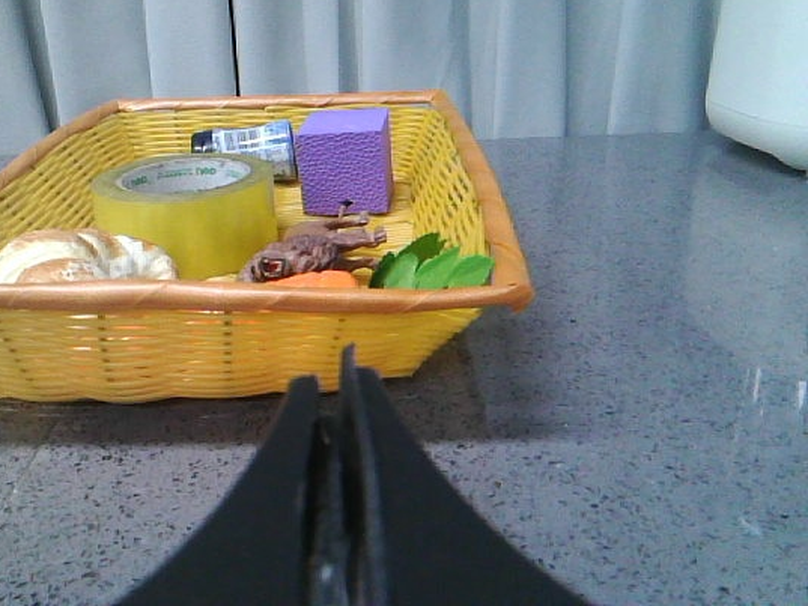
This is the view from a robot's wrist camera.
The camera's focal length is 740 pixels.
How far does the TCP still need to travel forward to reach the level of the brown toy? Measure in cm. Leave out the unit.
26.4
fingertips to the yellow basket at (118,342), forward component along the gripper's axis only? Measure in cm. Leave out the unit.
14.0
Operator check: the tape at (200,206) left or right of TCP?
left
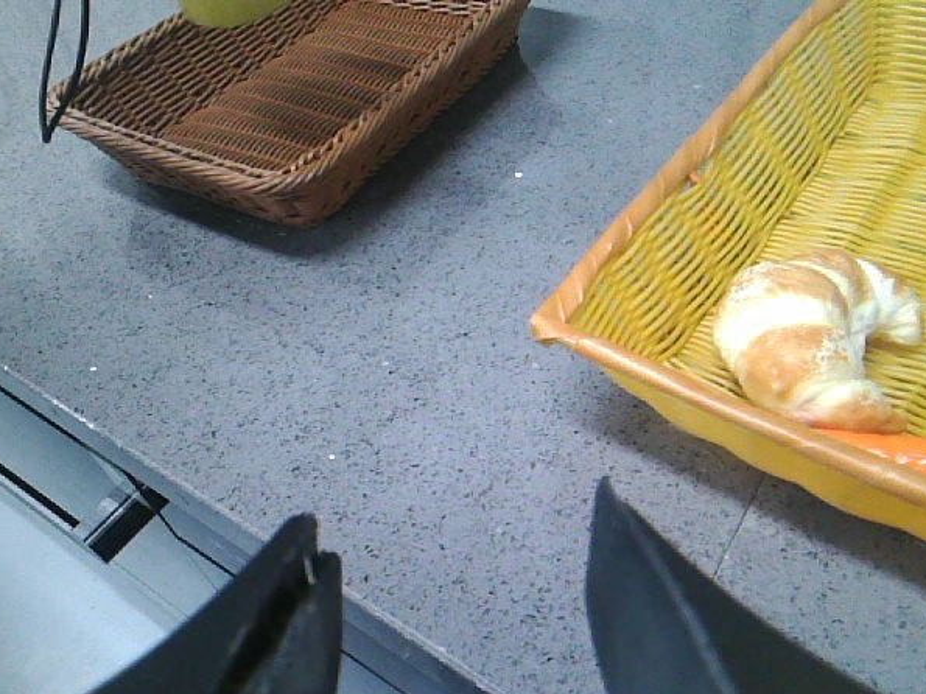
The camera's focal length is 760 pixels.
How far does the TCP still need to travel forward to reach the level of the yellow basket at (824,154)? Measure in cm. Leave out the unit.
38.1
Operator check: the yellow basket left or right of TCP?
right
